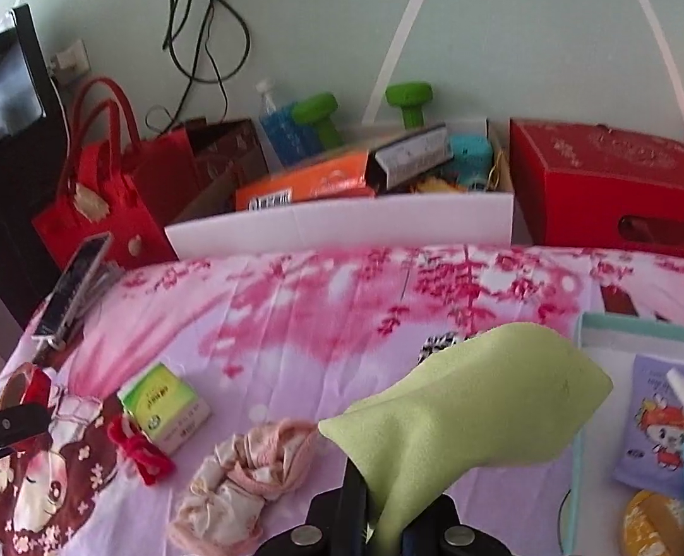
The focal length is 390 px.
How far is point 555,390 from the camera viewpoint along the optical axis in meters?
0.100

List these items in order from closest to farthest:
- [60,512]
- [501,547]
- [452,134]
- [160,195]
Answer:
[501,547], [60,512], [160,195], [452,134]

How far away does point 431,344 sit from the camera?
263mm

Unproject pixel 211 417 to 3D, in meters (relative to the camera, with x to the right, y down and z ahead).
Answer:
(-0.094, 0.095, 0.252)

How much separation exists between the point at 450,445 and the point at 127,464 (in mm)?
250

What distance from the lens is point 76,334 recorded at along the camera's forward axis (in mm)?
395

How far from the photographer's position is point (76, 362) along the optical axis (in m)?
0.344

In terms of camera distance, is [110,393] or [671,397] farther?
[110,393]

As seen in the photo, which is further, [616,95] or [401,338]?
[616,95]

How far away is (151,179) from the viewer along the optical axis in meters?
0.456

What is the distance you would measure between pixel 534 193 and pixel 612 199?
0.322 feet

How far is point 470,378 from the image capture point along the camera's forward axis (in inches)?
4.10

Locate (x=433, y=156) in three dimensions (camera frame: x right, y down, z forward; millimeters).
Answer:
(107, -151, 449)

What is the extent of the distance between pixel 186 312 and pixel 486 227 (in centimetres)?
30.4

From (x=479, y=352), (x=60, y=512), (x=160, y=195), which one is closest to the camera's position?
(x=479, y=352)

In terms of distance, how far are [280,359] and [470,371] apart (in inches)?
7.83

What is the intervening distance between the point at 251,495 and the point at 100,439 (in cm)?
16.9

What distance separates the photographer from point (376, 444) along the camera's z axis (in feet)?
0.321

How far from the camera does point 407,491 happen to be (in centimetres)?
8.6

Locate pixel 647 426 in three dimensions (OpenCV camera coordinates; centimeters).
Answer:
(16.9, 7.3, 15.4)

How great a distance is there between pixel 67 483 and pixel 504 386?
0.327 m

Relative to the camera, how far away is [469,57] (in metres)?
0.531
